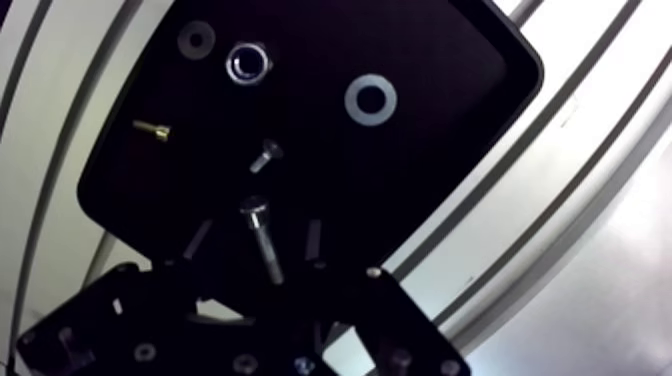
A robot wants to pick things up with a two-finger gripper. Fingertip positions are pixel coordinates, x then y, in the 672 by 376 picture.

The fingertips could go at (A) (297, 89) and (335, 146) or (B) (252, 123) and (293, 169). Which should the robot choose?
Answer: B

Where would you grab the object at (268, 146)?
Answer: [[214, 179], [319, 123]]

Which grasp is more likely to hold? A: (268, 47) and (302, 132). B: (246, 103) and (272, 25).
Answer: B

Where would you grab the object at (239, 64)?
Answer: [[237, 19], [267, 104]]

